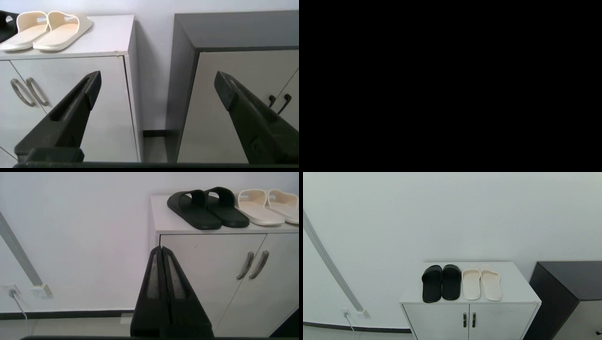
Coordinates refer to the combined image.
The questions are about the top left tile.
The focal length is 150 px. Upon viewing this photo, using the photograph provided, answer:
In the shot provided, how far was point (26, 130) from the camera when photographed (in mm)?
463

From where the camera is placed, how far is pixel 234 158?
598mm

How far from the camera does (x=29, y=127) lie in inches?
17.89

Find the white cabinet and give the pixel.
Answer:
(109,102)

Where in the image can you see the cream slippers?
(44,30)

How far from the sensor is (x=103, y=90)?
1.254ft

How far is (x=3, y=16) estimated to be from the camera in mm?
409

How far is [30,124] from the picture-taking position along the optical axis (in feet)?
1.467
